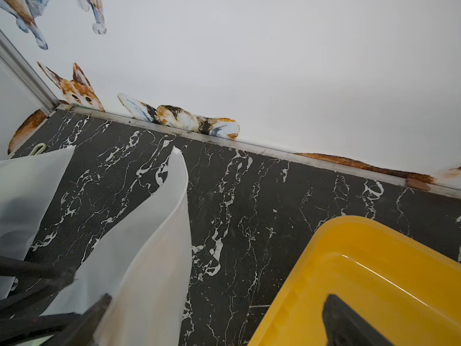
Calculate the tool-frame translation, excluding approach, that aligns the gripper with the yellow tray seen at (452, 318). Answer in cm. right 25.1, down 13.5
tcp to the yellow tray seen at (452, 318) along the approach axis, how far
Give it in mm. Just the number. 85
